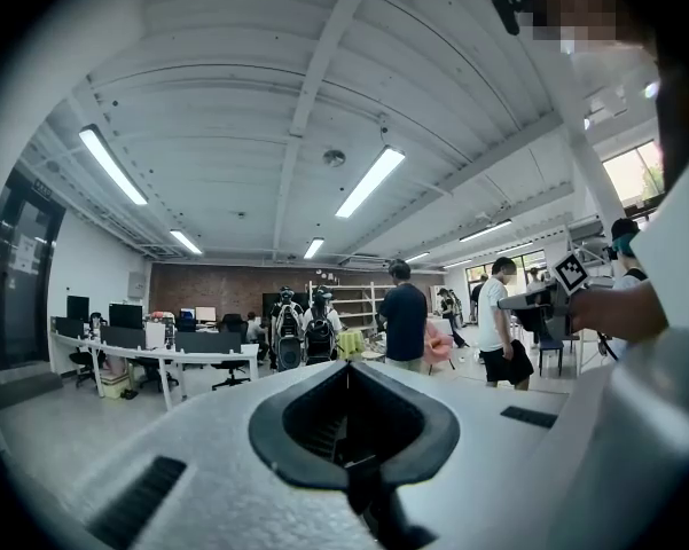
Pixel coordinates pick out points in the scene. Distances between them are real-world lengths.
The distance of the spot at pixel (195, 228) from the spot at pixel (295, 189) is about 8.0 feet.
Of the spot at pixel (321, 355) and the spot at pixel (399, 195), the more distant from the viewpoint is the spot at pixel (399, 195).
From the viewpoint of this photo, the spot at pixel (195, 228) is 9.4 feet away.
In camera coordinates, the spot at pixel (386, 227) has a depth of 11.0 feet.
The depth of the spot at pixel (396, 219) exceeds that of the spot at pixel (295, 189) by 2.7 feet.
From the lens, the spot at pixel (271, 228) is about 10.8 feet away.
The estimated distance from the spot at pixel (399, 195) to the spot at pixel (396, 219) is 2.1 feet.
